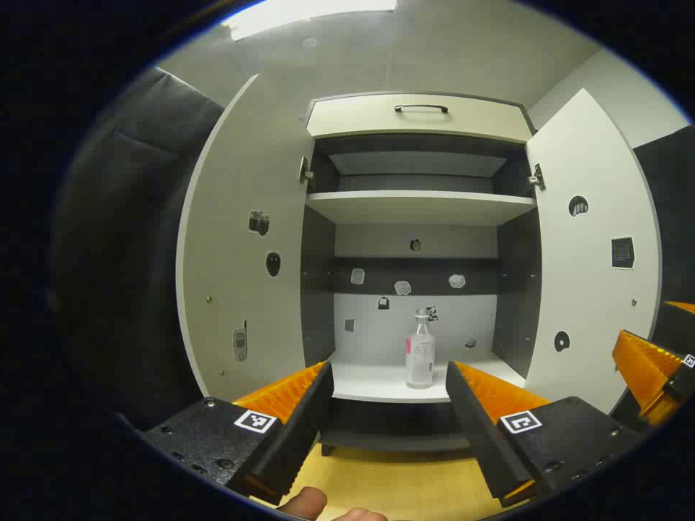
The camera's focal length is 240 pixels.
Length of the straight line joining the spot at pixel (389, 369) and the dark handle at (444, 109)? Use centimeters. ~71.0 centimetres
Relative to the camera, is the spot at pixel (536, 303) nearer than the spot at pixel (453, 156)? yes
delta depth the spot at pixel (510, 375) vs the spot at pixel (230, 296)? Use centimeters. ~11.5 centimetres
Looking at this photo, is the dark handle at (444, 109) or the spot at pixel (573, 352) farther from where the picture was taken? the dark handle at (444, 109)
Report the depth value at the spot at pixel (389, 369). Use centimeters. ~51.9 centimetres
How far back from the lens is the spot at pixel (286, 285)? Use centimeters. ~37.7 centimetres
